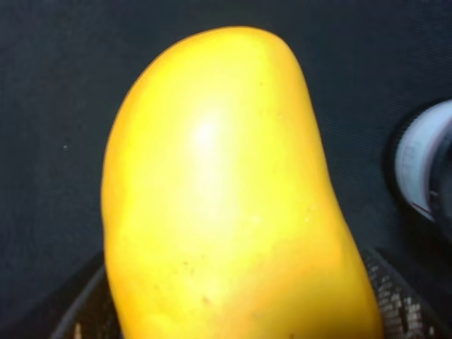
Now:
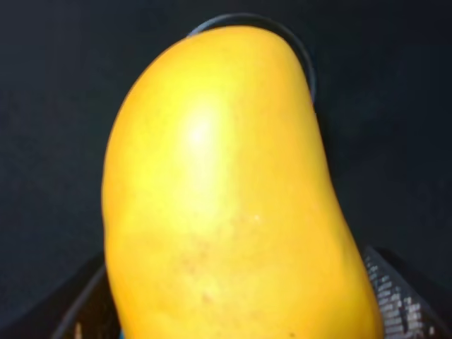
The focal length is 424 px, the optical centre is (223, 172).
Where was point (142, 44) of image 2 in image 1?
[355, 52]
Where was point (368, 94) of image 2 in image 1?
out of view
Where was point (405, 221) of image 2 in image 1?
out of view
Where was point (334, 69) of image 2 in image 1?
out of view
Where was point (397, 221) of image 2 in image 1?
out of view
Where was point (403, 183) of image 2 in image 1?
out of view
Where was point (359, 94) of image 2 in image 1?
out of view
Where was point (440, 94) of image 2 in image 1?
out of view
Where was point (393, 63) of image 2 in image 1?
out of view
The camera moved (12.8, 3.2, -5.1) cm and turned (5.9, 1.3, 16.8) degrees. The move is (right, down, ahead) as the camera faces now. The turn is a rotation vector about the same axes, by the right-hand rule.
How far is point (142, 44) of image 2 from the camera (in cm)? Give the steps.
In image 1: (355, 52)
Lens distortion: small
With the camera's turn undone = (355, 52) rotated by (-5.9, -1.3, -16.8) degrees = (309, 68)
Disparity in x = 309 − 142 = 167 px
Pixels from centre = 309 − 223 = 86 px
Depth = (focal length × move right − pixels from centre × move ahead) / disparity = (424 × 12.8 − 86 × (-5.1)) / 167 = (5427.2 − (-438.6)) / 167 = 5865.8 / 167 = 35.1 cm
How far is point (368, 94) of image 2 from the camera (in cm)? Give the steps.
In image 1: out of view, so can't triangulate
Depth by eye ≈ 35.3 cm
